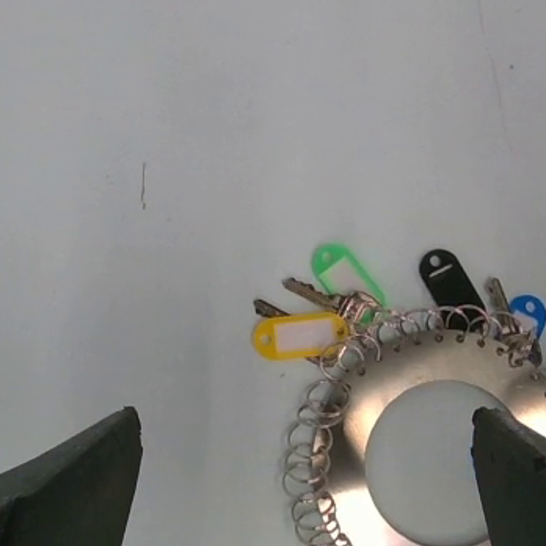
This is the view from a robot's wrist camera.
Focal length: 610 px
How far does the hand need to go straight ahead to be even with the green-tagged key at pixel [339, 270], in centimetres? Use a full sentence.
Ignoring sideways offset, the green-tagged key at pixel [339, 270] is ahead of the fingertips along the gripper's pointing direction by 16.2 cm.
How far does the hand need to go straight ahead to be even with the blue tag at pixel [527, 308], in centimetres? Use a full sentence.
Ignoring sideways offset, the blue tag at pixel [527, 308] is ahead of the fingertips along the gripper's pointing direction by 15.2 cm.
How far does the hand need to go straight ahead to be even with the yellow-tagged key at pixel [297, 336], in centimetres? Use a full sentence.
Ignoring sideways offset, the yellow-tagged key at pixel [297, 336] is ahead of the fingertips along the gripper's pointing direction by 13.0 cm.
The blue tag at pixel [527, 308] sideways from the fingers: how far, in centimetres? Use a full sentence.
With respect to the gripper tips, the lateral displacement of the blue tag at pixel [527, 308] is 12.2 cm right.
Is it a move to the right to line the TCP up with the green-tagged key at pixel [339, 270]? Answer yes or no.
yes
